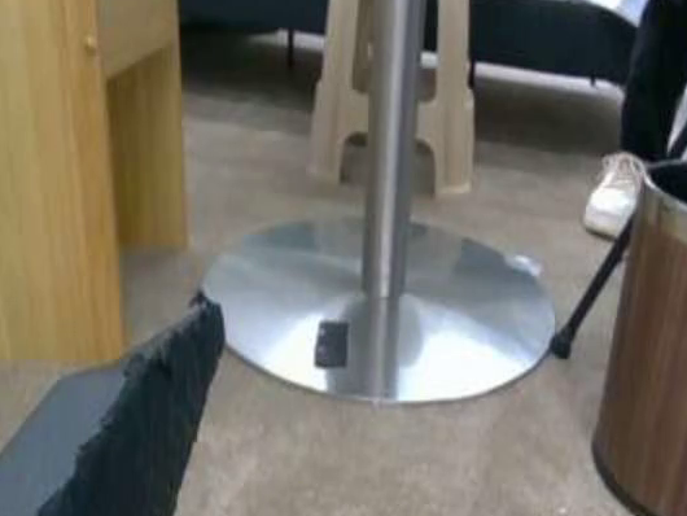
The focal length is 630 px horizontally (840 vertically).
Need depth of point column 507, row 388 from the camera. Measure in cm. 78.8
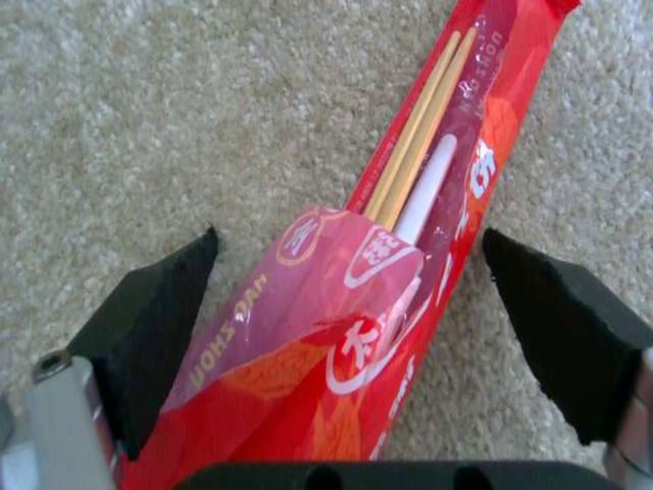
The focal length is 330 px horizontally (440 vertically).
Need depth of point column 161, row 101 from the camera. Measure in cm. 13.2
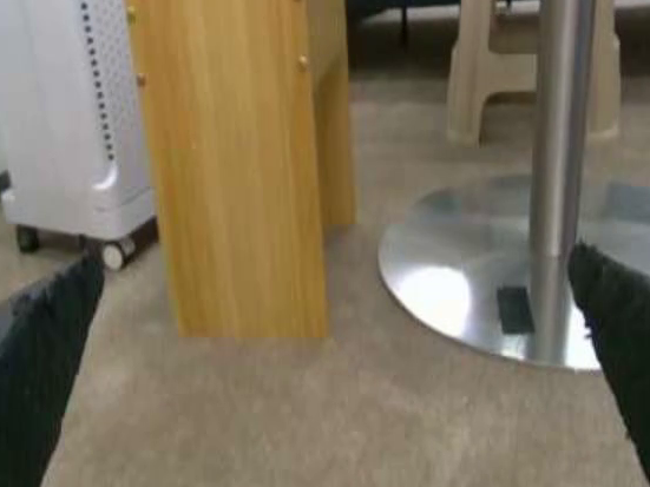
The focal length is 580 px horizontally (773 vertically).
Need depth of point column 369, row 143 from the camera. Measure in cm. 144.5
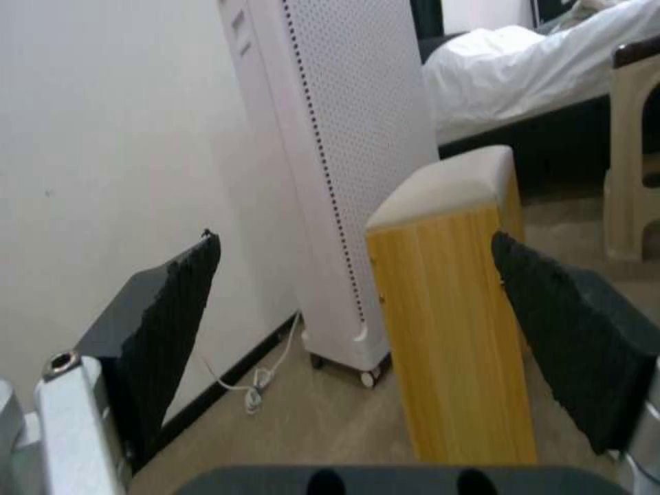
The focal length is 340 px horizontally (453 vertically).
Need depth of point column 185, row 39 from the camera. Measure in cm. 118.7
